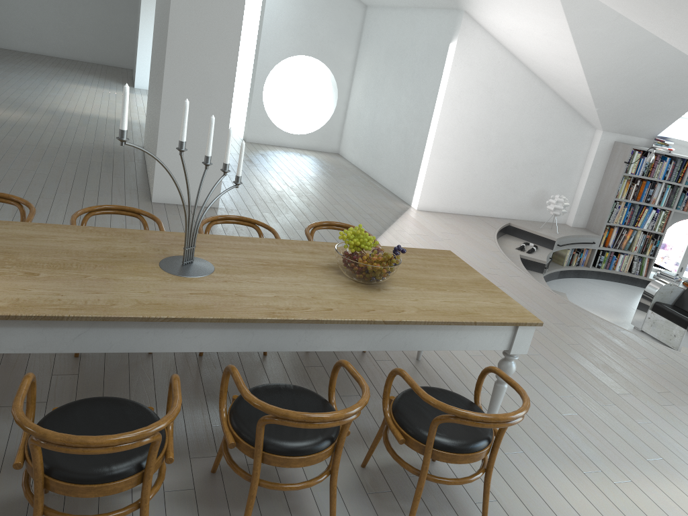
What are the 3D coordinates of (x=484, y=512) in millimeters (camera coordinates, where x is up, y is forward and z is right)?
(-1229, 2683, 634)

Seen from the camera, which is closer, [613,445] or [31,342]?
[31,342]

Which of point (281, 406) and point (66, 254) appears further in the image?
point (66, 254)

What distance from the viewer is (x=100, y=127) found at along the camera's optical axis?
925 centimetres

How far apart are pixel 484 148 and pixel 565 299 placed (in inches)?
116

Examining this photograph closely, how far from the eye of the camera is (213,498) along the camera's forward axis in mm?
2606

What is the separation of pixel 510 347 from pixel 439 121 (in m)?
5.14

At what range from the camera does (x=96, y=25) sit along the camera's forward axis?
17.0 m

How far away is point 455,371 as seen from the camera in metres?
4.10

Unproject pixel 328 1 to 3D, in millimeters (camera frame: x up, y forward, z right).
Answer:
(4033, 10072, -256)

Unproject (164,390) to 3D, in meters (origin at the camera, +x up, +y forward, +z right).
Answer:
(-0.82, 3.27, -0.99)

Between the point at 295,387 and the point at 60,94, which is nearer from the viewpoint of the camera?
the point at 295,387

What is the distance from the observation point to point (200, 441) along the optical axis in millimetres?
2937

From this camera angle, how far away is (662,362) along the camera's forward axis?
4921 millimetres

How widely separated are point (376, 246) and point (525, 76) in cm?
569

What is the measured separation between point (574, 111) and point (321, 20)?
4.45 metres

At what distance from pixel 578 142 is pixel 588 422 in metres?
5.83

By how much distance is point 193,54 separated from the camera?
5.91m

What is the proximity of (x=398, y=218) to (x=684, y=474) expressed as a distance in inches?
182

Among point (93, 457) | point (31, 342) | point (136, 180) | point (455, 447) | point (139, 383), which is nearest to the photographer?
point (93, 457)

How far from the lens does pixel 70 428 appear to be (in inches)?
84.2

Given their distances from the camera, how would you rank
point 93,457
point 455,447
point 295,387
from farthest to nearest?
point 295,387 > point 455,447 > point 93,457

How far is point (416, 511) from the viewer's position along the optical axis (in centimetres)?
254
